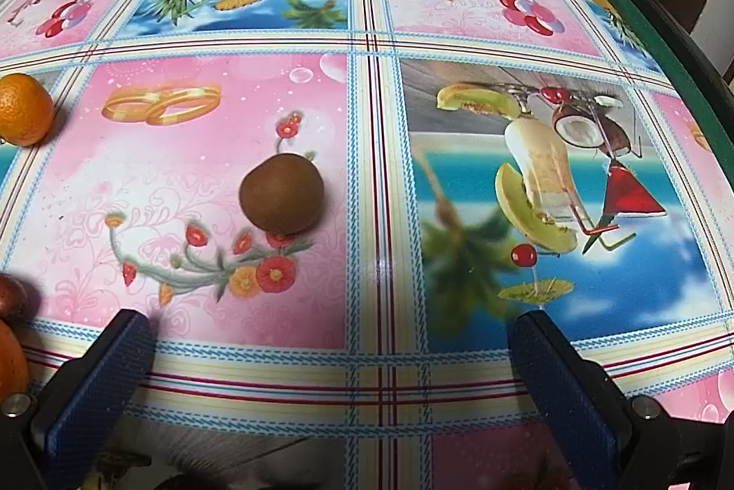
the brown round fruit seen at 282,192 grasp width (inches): 1.0
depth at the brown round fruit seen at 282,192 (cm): 11.7
